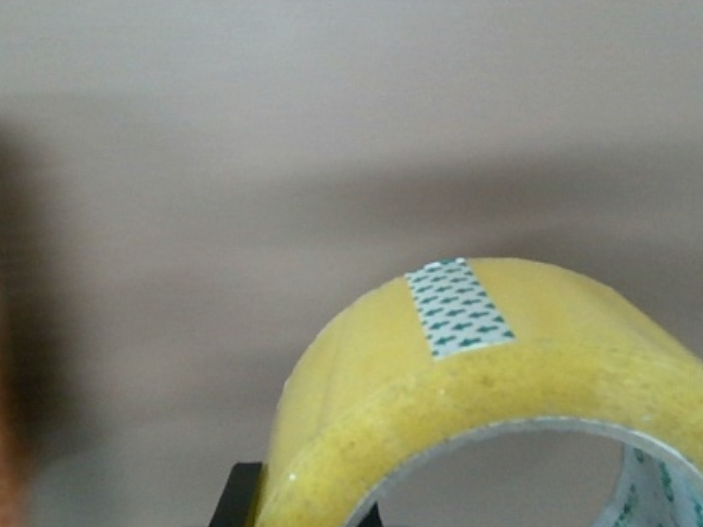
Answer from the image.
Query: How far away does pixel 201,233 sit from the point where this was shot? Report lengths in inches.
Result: 11.4
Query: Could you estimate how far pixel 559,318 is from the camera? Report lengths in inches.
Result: 4.7
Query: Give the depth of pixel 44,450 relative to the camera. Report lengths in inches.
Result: 12.6
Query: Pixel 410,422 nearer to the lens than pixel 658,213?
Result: yes
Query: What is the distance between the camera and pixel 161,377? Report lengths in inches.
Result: 12.2
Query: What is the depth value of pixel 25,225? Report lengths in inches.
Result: 11.4
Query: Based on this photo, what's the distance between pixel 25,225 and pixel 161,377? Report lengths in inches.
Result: 3.7
